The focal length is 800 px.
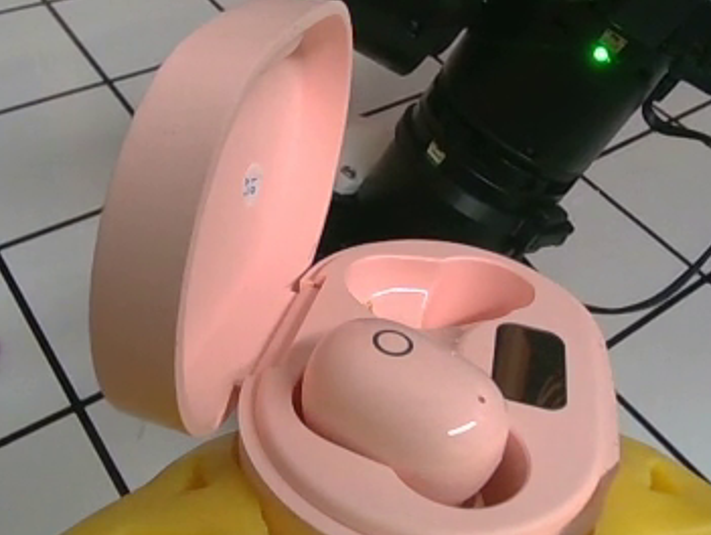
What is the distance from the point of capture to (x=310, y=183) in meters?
0.11

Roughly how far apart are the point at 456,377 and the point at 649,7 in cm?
13.9

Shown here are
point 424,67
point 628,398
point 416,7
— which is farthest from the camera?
point 424,67

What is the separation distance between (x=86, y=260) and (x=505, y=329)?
1.062 ft

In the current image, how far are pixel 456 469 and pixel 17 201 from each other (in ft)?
1.25

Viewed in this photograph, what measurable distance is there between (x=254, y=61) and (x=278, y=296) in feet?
0.14

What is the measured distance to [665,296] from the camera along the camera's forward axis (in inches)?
16.00

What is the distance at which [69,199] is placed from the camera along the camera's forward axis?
1.353ft

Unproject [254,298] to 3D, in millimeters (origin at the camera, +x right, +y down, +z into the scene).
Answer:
(-12, 4, 99)

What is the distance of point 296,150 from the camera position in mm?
107

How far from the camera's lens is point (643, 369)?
0.38m

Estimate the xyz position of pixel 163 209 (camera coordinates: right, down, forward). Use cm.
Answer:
(-1.5, -0.5, 6.2)

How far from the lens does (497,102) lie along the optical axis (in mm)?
226

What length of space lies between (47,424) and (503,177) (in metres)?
0.21

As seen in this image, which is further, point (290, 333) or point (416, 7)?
point (416, 7)

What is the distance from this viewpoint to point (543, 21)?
0.21 m

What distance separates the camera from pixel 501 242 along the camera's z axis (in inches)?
9.84

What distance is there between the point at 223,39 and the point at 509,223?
18.5 cm

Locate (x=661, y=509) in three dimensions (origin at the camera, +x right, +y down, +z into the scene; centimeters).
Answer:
(2.8, 2.2, 7.3)

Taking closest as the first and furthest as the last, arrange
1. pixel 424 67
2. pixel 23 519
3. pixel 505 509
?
pixel 505 509
pixel 23 519
pixel 424 67

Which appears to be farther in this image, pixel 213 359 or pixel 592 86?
pixel 592 86

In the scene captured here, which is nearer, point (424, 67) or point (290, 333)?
point (290, 333)

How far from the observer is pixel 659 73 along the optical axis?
0.21 m
